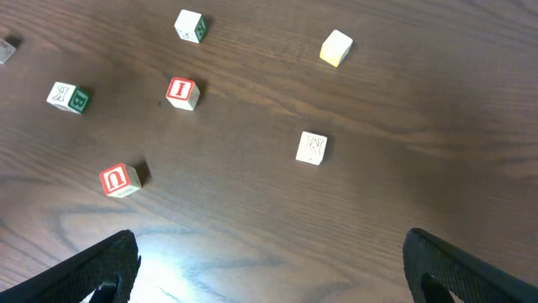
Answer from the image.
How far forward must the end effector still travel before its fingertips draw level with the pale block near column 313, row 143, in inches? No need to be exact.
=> About 9 in along the axis.
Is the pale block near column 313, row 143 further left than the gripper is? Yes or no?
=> No
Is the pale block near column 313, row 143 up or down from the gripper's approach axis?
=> It's down in the gripper's frame.
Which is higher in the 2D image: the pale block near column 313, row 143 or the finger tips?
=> The pale block near column 313, row 143 is higher in the 2D image.
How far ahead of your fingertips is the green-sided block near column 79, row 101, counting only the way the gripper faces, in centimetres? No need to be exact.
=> About 29 cm, forward only.
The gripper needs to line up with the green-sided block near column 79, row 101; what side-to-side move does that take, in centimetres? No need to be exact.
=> Something like 26 cm left.
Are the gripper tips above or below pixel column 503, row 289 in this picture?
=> In the picture, the gripper tips are above pixel column 503, row 289.
